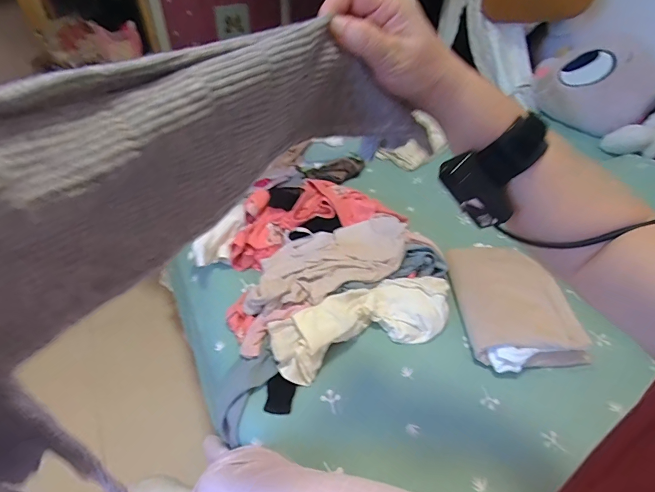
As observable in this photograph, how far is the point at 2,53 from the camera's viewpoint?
2.10 metres

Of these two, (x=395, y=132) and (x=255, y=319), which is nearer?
(x=395, y=132)

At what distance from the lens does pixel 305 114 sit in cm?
30.2

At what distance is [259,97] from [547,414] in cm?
71.2

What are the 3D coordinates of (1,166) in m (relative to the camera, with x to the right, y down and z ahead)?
(-0.117, -0.028, 0.141)

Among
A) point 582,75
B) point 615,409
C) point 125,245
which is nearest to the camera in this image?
point 125,245

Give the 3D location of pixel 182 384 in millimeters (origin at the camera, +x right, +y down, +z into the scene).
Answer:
(-493, 473, 1331)

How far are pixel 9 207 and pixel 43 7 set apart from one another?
7.815 ft

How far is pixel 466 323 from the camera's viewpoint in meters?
0.78

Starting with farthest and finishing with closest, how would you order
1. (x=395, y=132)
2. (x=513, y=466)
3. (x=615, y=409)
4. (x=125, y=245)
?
1. (x=615, y=409)
2. (x=513, y=466)
3. (x=395, y=132)
4. (x=125, y=245)

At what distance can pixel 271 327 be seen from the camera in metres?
0.70

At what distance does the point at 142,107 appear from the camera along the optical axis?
17.9 cm

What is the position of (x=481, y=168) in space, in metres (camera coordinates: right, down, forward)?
(0.132, -0.067, 0.336)

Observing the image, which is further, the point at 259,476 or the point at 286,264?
the point at 286,264

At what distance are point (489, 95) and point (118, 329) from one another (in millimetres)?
1326

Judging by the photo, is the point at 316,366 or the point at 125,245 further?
the point at 316,366

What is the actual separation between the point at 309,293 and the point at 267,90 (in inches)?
20.04

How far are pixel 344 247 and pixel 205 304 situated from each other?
1.061ft

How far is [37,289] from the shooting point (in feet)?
0.57

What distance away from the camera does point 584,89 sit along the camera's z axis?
1.28 metres

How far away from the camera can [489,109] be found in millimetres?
328

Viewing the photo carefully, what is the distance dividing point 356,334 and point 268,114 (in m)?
0.56

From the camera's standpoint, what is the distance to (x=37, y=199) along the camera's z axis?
0.491 feet
